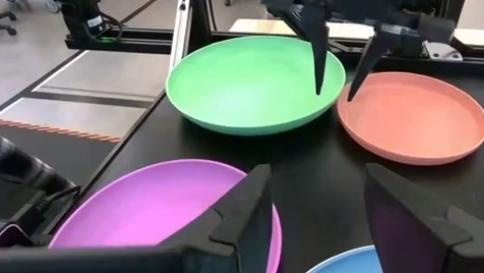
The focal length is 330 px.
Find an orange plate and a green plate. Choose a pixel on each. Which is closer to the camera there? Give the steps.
Orange plate: pixel (416, 120), depth ~ 42.9 cm
Green plate: pixel (241, 85), depth ~ 50.4 cm
Compare the depths: 42.9 < 50.4
Closer: orange plate
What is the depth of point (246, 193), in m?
0.083
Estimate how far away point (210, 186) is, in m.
0.340
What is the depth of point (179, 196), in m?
0.335
